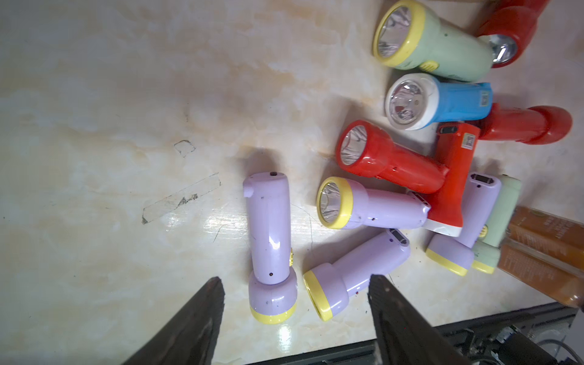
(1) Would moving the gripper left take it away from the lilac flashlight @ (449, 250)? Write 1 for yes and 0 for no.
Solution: 1
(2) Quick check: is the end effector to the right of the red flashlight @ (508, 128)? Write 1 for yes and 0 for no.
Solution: 0
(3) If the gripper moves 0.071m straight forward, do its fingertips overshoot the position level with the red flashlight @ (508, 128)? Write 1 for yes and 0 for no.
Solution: 0
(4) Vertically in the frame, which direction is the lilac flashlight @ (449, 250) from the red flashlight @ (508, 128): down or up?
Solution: down
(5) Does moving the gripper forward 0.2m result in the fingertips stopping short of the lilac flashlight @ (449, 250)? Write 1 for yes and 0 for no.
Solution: 0
